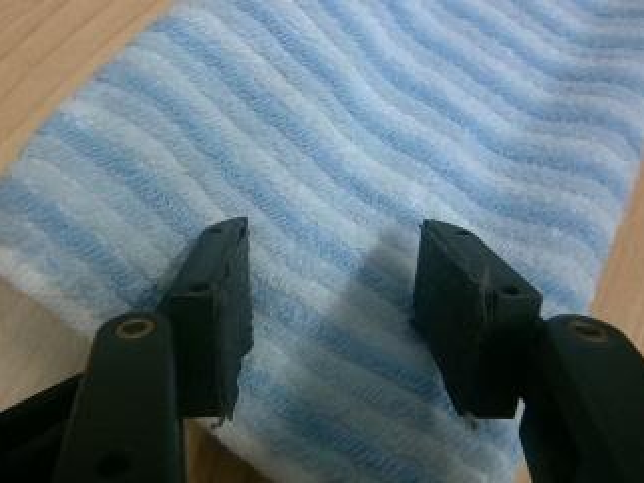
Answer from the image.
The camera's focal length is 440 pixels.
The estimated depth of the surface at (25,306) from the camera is 9.1cm.
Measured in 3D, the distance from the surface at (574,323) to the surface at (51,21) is 16.4cm.
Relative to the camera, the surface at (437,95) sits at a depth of 15.0cm.
